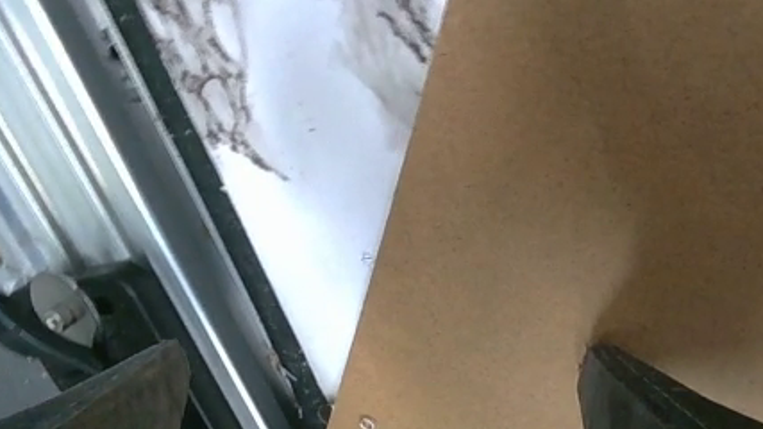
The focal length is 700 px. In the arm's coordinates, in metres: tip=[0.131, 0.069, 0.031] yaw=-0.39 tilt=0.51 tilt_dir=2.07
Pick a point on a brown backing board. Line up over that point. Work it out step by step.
Brown backing board: pixel (695, 151)
Spot straight below the gripper: (432, 304)
Offset right in the image: about 0.051 m
Offset up in the image: about 0.048 m
Image right, in the arm's axes = (cos(yaw), sin(yaw)) = (cos(-0.39), sin(-0.39)) = (0.925, -0.380)
Image up, in the arm's axes = (-sin(yaw), cos(yaw)) = (0.380, 0.925)
Move = offset right * image right + offset up * image up = 0.051 * (0.925, -0.380) + 0.048 * (0.380, 0.925) = (0.065, 0.025) m
Target = tip + move = (0.131, 0.069) + (0.065, 0.025) = (0.196, 0.094) m
Length of the move = sqrt(0.065^2 + 0.025^2) = 0.070 m
Lined up before the move (within 0.02 m)? 0.070 >= 0.02, so no
